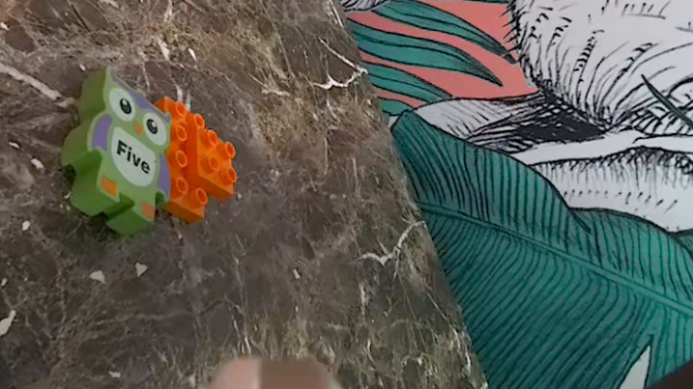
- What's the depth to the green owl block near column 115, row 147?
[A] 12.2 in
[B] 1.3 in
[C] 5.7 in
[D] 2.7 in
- A
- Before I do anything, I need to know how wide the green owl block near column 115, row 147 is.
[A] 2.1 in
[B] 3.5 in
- A
